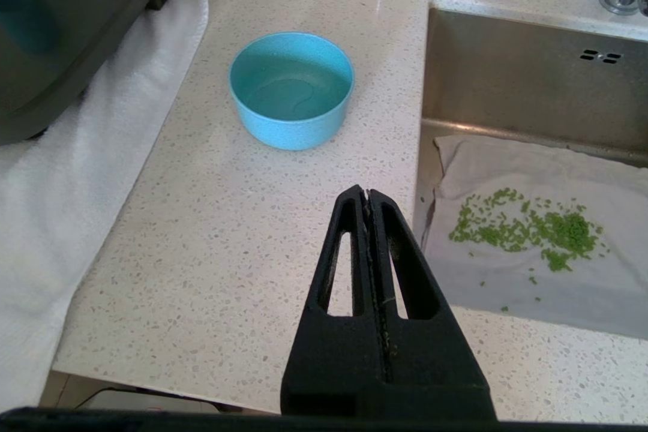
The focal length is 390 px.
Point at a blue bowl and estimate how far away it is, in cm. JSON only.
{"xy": [291, 72], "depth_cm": 39.8}
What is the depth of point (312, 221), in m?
0.342
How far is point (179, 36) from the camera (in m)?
0.432
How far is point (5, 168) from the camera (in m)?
0.340
